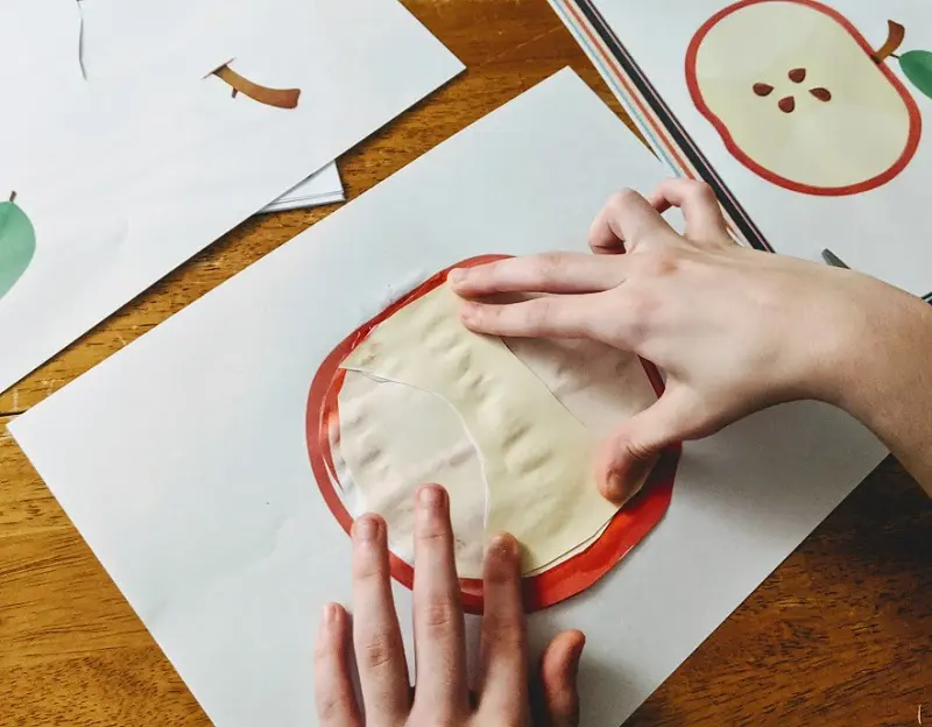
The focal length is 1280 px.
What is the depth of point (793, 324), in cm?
49.6
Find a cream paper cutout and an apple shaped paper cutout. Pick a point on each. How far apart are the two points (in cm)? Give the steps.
Cream paper cutout: at (498, 424), depth ~ 54.6 cm
Apple shaped paper cutout: at (470, 591), depth ~ 52.5 cm
Offset across the image ~ 6.8 cm
Depth offset = 54.6 - 52.5 = 2.1 cm
Straight-line distance = sqrt(offset across the image**2 + depth offset**2) = sqrt(6.8**2 + 2.1**2) = 7.1 cm
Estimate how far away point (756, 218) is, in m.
0.60
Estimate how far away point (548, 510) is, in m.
0.54
